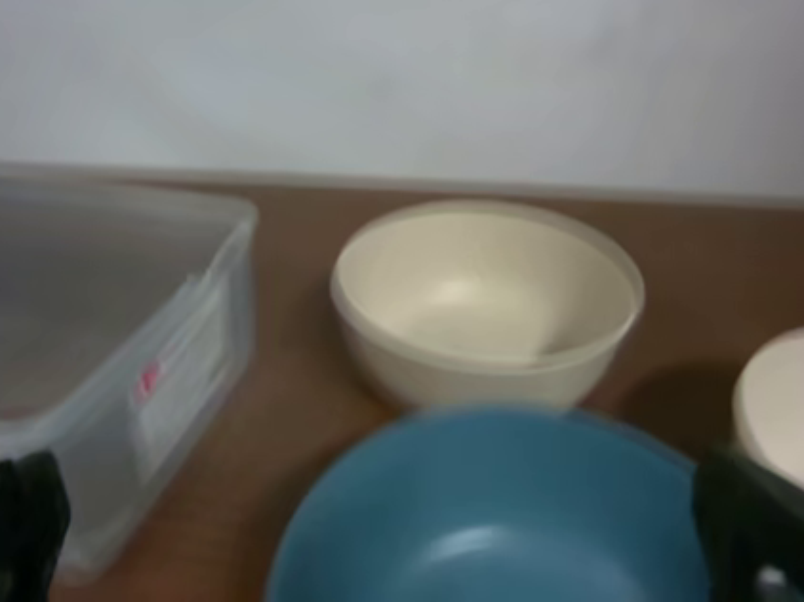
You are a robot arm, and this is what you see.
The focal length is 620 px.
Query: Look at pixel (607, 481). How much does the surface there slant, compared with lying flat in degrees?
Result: 69°
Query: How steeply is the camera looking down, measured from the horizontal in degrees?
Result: 34°
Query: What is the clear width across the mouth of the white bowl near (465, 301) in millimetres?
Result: 159 mm
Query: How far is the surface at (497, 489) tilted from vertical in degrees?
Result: 24°
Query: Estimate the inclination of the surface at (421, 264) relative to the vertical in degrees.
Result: 13°
